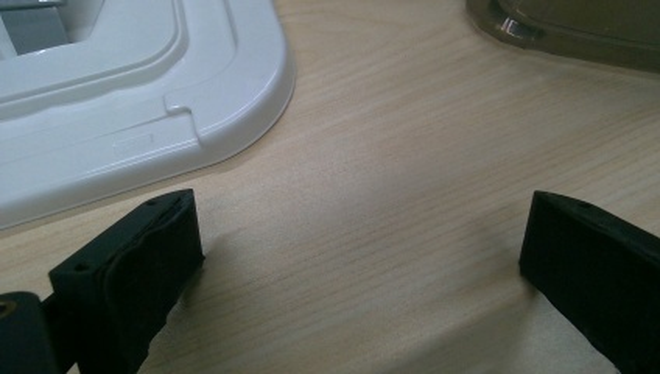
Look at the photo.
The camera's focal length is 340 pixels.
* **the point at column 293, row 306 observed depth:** 9.5 cm
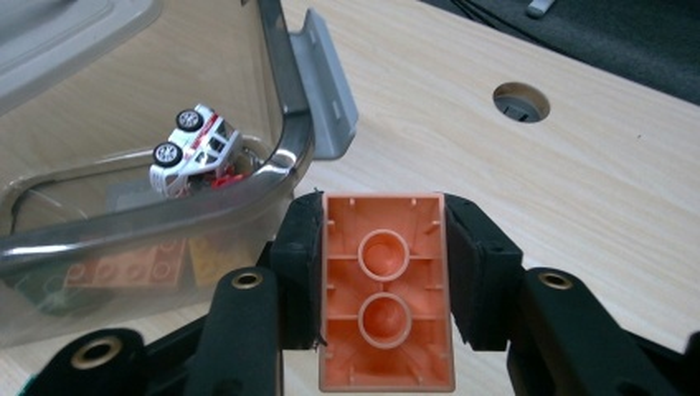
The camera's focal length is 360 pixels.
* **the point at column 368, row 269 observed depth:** 8.7 cm
